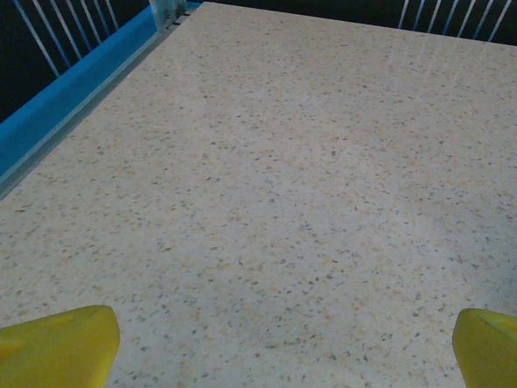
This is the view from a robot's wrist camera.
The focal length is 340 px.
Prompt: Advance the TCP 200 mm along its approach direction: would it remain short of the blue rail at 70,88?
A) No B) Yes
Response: B)

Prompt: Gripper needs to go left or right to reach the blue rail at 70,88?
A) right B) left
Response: B)

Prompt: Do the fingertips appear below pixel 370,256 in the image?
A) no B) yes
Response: B)

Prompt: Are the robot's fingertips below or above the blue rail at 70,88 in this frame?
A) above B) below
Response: B)

